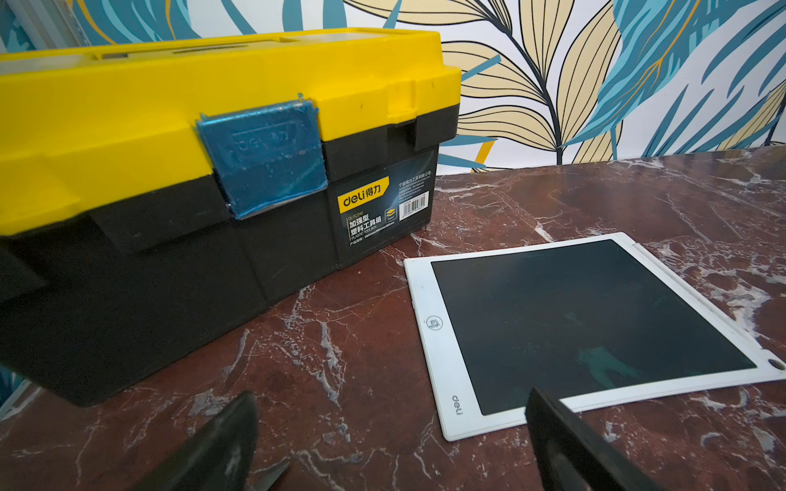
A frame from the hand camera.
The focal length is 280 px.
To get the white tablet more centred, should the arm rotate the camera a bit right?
yes
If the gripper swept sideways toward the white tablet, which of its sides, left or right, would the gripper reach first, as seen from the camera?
left
